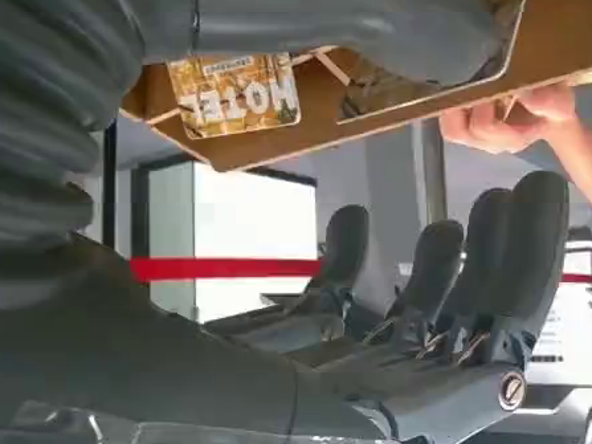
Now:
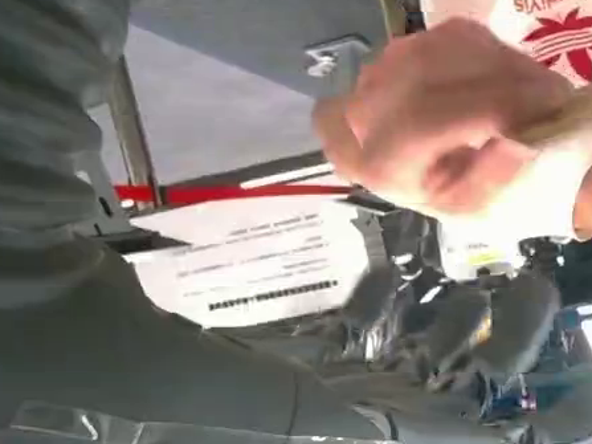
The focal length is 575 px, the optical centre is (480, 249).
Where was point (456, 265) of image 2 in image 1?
out of view
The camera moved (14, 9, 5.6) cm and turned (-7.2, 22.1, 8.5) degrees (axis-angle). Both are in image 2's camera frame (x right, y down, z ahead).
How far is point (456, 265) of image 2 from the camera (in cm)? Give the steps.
Same point in image 1: out of view, so can't triangulate
Depth by eye ≈ 202.2 cm
